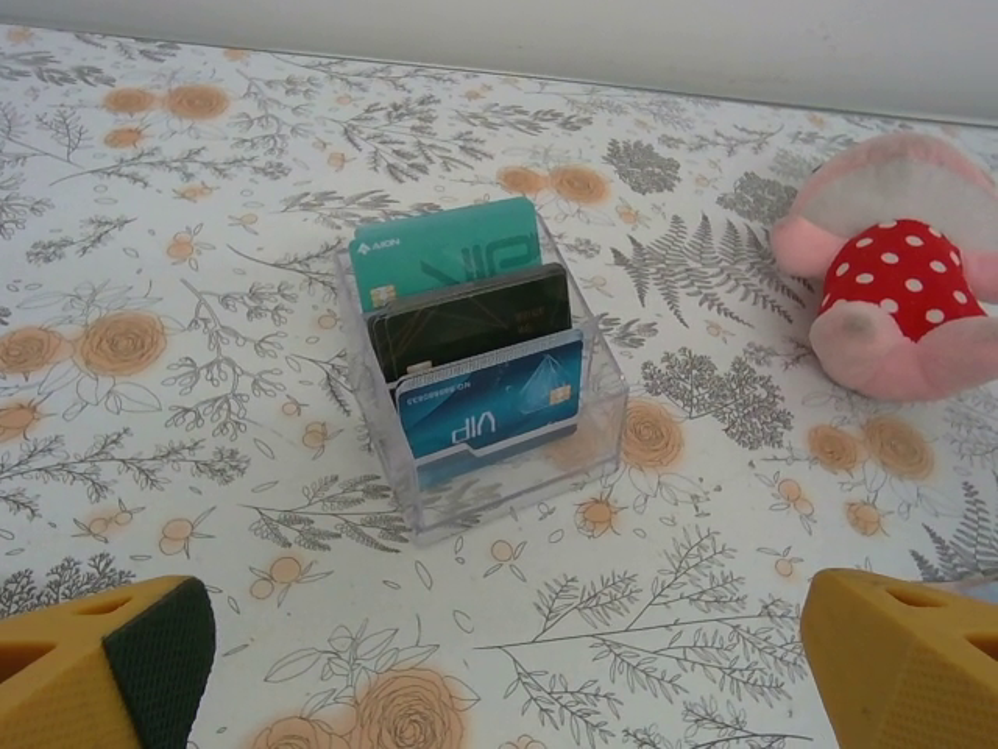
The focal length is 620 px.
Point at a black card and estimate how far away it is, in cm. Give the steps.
Location: (462, 320)
Edges: (375, 348), (567, 287)
Apparent size = sqrt((567 - 375)^2 + (348 - 287)^2) = 201 px
Actual size: about 9.2 cm
Distance = focal length * actual size / apparent size = 620 * 9.2 / 201 = 28.4 cm
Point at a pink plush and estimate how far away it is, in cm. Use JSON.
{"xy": [895, 219], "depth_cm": 34.9}
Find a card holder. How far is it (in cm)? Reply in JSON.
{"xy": [487, 436], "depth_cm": 27.3}
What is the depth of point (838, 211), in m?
0.365
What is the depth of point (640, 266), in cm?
38.5
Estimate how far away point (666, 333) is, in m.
0.356
